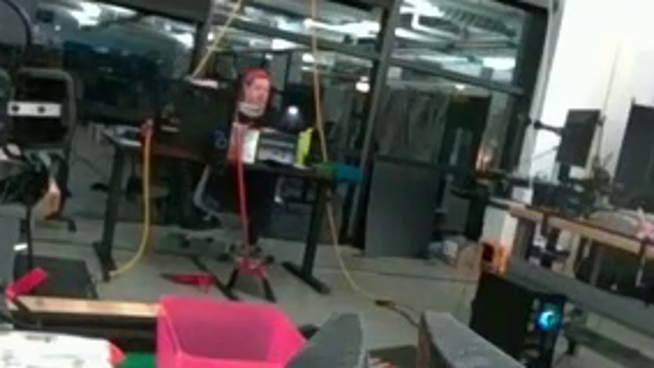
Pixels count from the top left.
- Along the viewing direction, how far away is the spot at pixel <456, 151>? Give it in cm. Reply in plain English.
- The photo places the spot at pixel <456, 151> at a depth of 525 cm.
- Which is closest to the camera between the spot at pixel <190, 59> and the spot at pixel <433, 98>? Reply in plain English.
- In the comparison between the spot at pixel <190, 59> and the spot at pixel <433, 98>, the closer to the camera is the spot at pixel <190, 59>.
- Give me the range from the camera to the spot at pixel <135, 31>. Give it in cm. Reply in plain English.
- The photo places the spot at pixel <135, 31> at a depth of 396 cm.
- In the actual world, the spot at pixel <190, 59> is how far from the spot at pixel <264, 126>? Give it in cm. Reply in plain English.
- As the crow flies, the spot at pixel <190, 59> to the spot at pixel <264, 126> is 61 cm.
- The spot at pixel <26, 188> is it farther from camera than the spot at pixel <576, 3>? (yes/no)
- no
